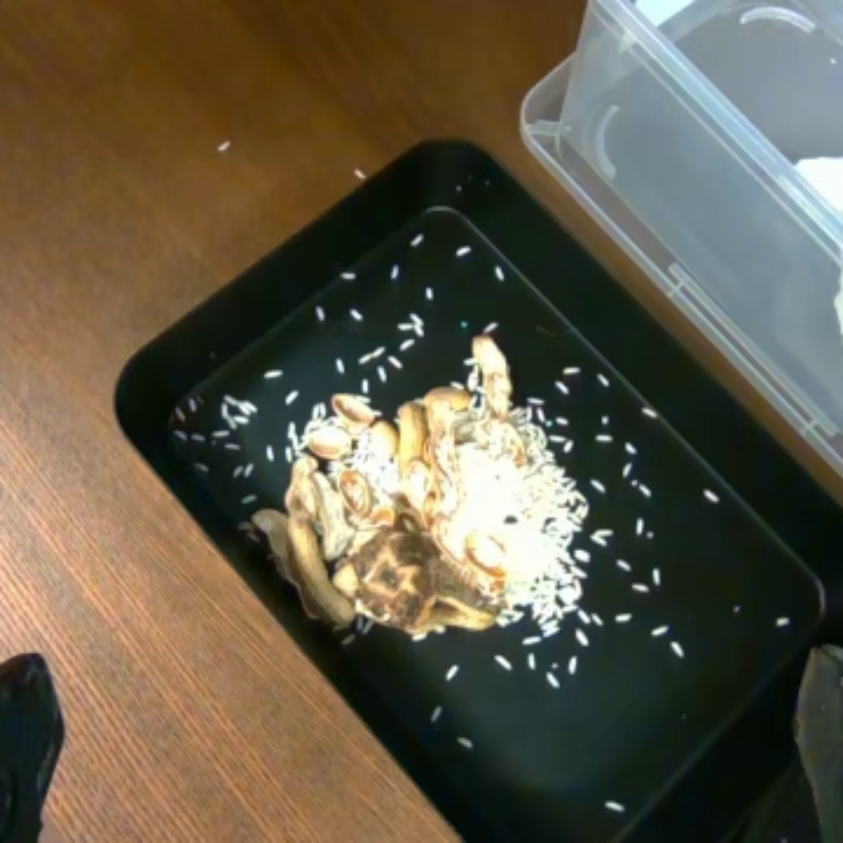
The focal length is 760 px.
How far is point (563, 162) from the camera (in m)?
0.367
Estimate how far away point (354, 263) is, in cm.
34.8
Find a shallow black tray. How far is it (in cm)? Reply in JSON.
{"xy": [659, 729], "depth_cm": 30.4}
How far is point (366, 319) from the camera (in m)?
0.342
